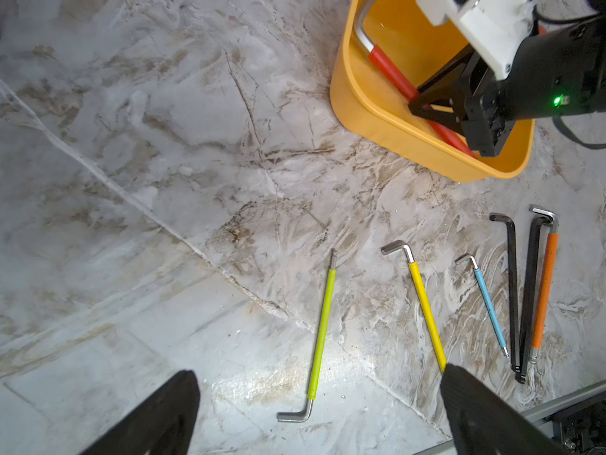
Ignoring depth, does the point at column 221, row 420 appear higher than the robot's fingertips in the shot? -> No.
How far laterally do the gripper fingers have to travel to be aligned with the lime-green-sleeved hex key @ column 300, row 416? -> 2 cm to the left, approximately.
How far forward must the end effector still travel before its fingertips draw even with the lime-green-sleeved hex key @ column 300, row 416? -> Approx. 9 cm.
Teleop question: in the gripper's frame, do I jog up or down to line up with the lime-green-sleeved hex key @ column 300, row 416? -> The gripper should go down.
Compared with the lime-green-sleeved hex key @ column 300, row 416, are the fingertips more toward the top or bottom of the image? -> The fingertips are closer to the top edge than the lime-green-sleeved hex key @ column 300, row 416.
